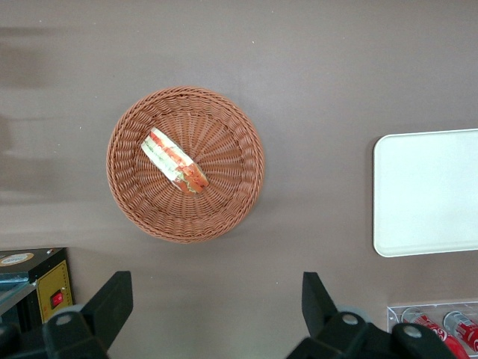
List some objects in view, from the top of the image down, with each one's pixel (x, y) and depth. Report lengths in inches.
- brown wicker basket: [209, 127]; 22.6 in
- white tray: [426, 184]; 24.3 in
- clear plastic bin: [436, 313]; 25.7 in

